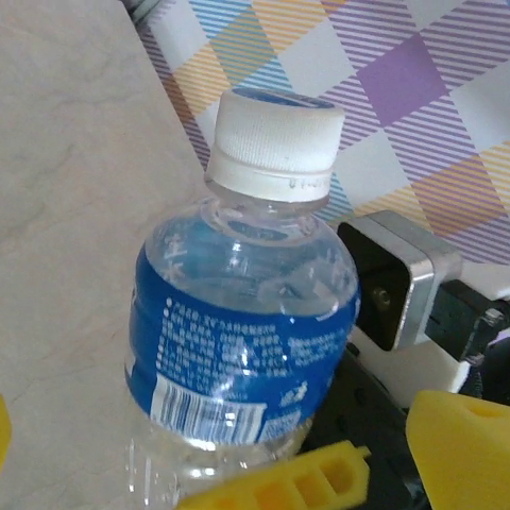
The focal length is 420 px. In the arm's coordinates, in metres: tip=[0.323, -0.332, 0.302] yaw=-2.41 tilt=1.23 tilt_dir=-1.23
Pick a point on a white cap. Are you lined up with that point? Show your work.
White cap: at (277, 138)
Going straight down, the gripper lands at: (186, 419)
Error right in the image ≈ -0.011 m, after correcting for the viewing angle (in raw pixels, the point is right of the landing spot)
Error up in the image ≈ 0.055 m
Image right, in the arm's axes = (cos(yaw), sin(yaw)) = (cos(-2.41), sin(-2.41)) = (-0.744, -0.668)
Image up, in the arm's axes = (-sin(yaw), cos(yaw)) = (0.668, -0.744)
Move = error right · image right + error up · image up = -0.011 · (-0.744, -0.668) + 0.055 · (0.668, -0.744) = (0.045, -0.034) m
New position = tip + move = (0.323, -0.332) + (0.045, -0.034) = (0.368, -0.366) m
Length of the move = √(0.045² + (-0.034)²) = 0.056 m
Lined up (within 0.02 m)? 0.056 ≥ 0.02, so no
